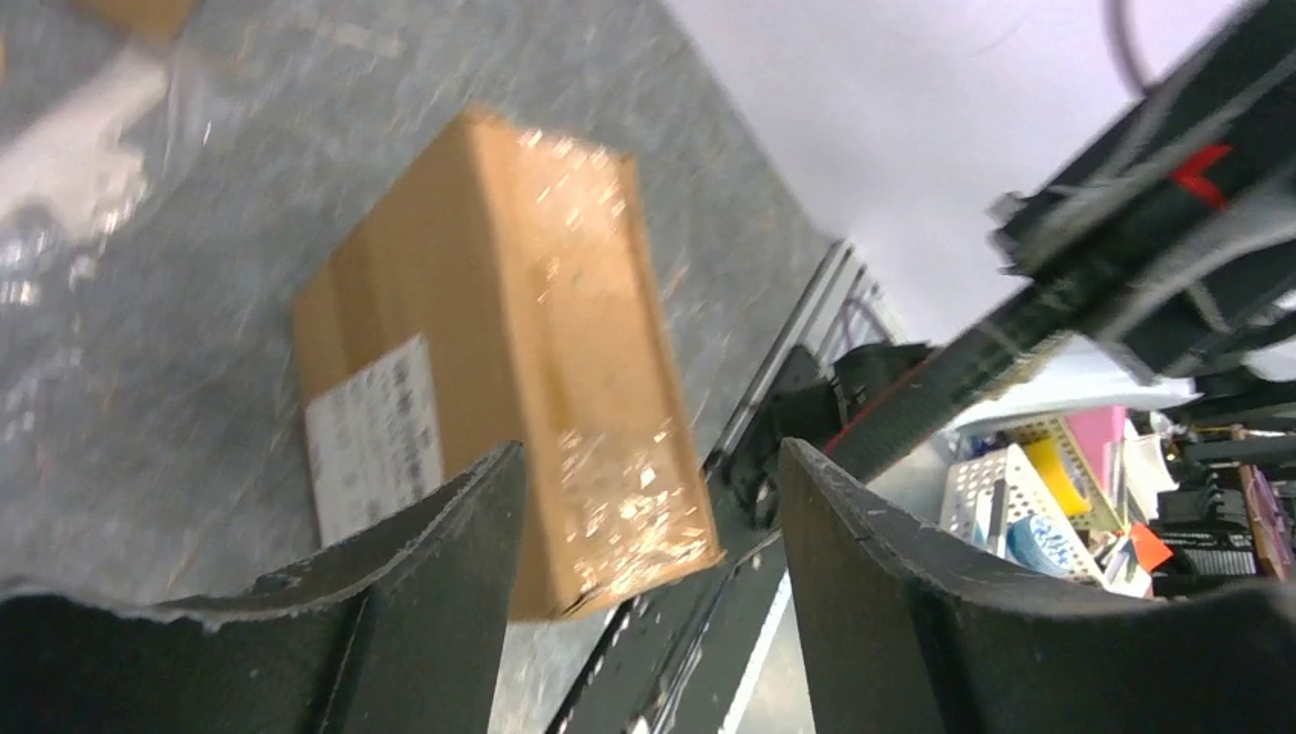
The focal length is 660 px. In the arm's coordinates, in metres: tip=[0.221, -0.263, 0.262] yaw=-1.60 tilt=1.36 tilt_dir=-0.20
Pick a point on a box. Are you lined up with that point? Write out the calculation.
Box: at (479, 335)
Spot straight below the gripper: (326, 566)
Offset right in the picture ≈ -0.012 m (as if seen from straight overhead; perspective puts the point's pixel right of the landing spot)
Offset up in the picture ≈ 0.055 m
Picture right, in the arm's axes = (cos(yaw), sin(yaw)) = (cos(-1.60), sin(-1.60)) = (-0.029, -1.000)
Picture up, in the arm's axes = (-sin(yaw), cos(yaw)) = (1.000, -0.029)
Move = offset right * picture right + offset up * picture up = -0.012 * (-0.029, -1.000) + 0.055 * (1.000, -0.029) = (0.055, 0.010) m
Target = tip + move = (0.221, -0.263) + (0.055, 0.010) = (0.276, -0.253) m
Distance to move = sqrt(0.055^2 + 0.010^2) = 0.056 m
Lined up (within 0.02 m)? 0.056 >= 0.02, so no
